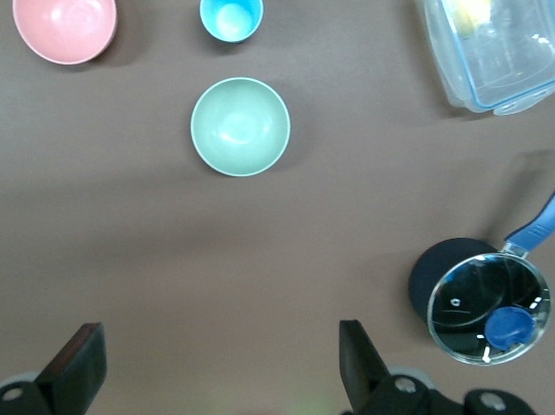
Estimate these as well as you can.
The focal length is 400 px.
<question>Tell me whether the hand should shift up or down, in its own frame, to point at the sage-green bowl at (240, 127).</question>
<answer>Up.</answer>
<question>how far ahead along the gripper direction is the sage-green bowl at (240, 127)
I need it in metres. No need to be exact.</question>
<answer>0.43 metres forward.</answer>
